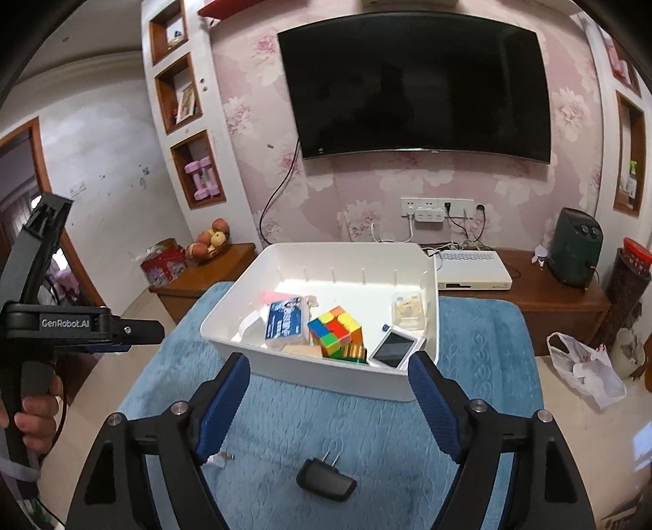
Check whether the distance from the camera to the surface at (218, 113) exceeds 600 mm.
Yes
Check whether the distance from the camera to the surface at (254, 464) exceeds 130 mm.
Yes
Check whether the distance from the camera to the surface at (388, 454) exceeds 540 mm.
No
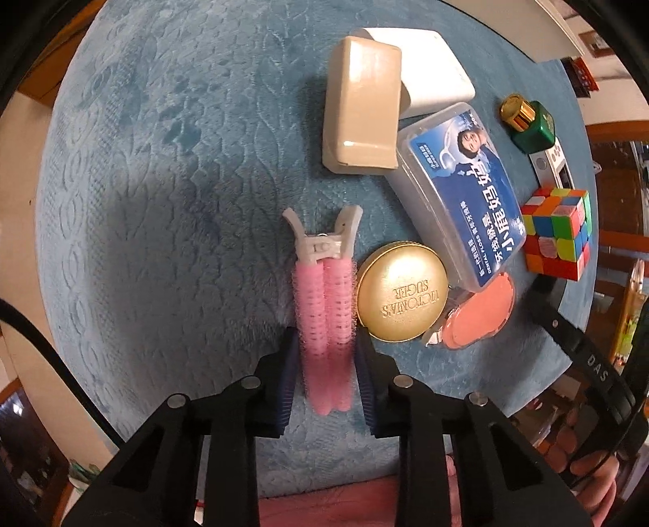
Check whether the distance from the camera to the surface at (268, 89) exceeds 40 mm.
Yes
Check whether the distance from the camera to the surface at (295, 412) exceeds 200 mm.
No
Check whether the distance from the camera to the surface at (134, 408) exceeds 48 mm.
Yes
